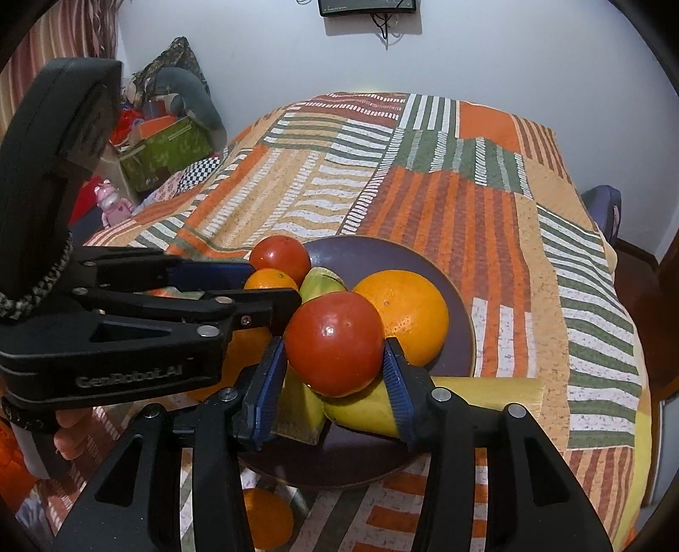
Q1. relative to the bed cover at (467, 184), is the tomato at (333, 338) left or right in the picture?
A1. Left

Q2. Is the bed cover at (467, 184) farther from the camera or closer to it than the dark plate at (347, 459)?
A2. Farther

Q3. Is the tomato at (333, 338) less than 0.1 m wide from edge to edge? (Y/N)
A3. Y

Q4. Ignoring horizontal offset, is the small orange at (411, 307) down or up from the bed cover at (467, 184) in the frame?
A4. Down

